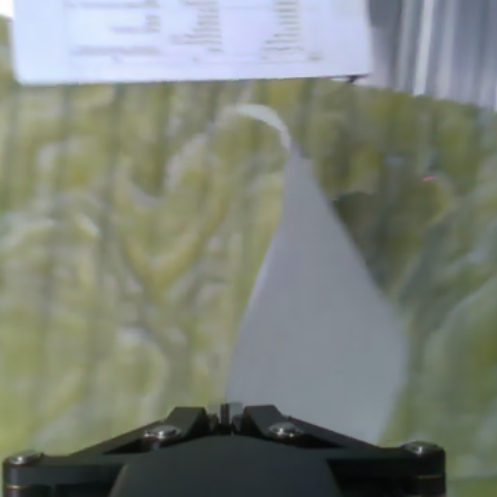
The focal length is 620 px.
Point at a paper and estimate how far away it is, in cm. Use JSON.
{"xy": [87, 40], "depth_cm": 51.2}
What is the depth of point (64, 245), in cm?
50.9
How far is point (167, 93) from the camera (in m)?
0.523
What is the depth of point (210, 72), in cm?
52.8
